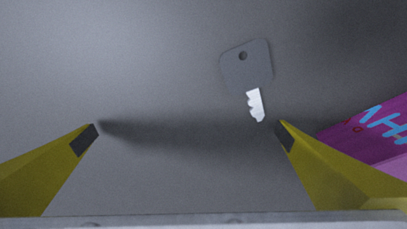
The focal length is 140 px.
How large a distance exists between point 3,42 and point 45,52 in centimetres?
1.7

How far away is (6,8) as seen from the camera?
0.194 ft

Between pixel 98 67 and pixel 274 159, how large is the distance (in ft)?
0.395

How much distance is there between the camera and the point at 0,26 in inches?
2.45

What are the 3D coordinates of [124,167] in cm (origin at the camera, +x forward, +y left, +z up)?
(10.8, 5.9, -3.9)

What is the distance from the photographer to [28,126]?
89 millimetres

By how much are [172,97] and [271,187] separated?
0.358 feet

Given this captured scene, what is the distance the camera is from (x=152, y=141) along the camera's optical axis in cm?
9.5

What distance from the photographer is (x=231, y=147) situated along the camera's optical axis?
9.7cm

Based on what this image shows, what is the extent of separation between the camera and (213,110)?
0.083 meters

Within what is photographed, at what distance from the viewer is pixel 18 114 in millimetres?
84

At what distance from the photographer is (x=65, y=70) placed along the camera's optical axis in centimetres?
7.2

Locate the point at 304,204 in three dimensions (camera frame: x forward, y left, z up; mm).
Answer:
(133, -93, -83)
